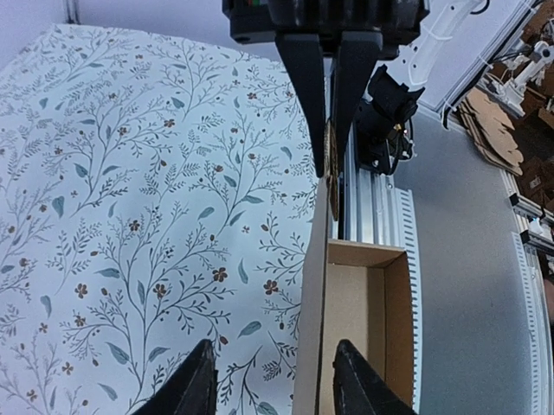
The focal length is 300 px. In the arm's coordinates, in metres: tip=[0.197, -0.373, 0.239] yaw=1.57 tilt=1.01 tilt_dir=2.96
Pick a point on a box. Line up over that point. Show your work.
Box: pixel (357, 293)
Spot straight below the gripper: (217, 359)
Error right in the picture ≈ 0.134 m
Error up in the picture ≈ 0.068 m
Picture right, in the arm's axes = (cos(yaw), sin(yaw)) = (cos(1.57), sin(1.57)) = (0.001, 1.000)
Picture up, in the arm's axes = (-sin(yaw), cos(yaw)) = (-1.000, 0.001)
Move = error right · picture right + error up · picture up = 0.134 · (0.001, 1.000) + 0.068 · (-1.000, 0.001) = (-0.068, 0.134) m
Target = tip + move = (0.197, -0.373) + (-0.068, 0.134) = (0.129, -0.239) m
Distance to move = √((-0.068)² + 0.134²) = 0.150 m
Already lined up (within 0.02 m)? 0.150 ≥ 0.02, so no
